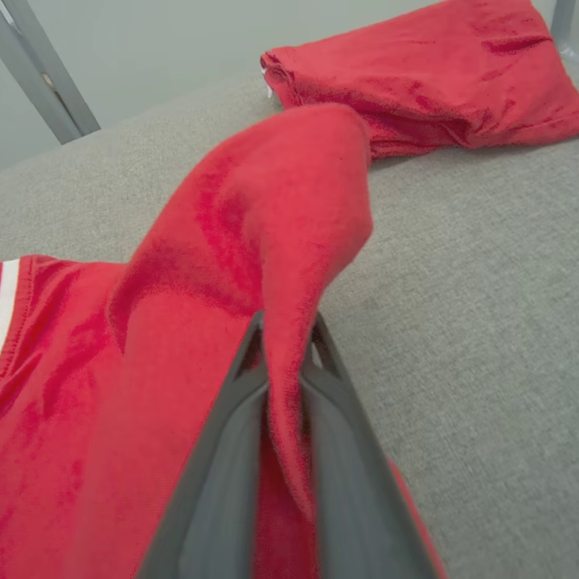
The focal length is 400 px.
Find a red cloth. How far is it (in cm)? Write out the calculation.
Location: (449, 75)
Opposite edges: (274, 90), (562, 66)
Span in pixels = √((562 − 274)² + (90 − 66)²) = 289 px
Real span ≈ 16.5 cm
Distance from the camera = focal length × real span ÷ span in pixels = 400 × 16.5 ÷ 289 = 22.8 cm
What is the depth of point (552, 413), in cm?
14.0
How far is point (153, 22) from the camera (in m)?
0.62
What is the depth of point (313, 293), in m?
0.09
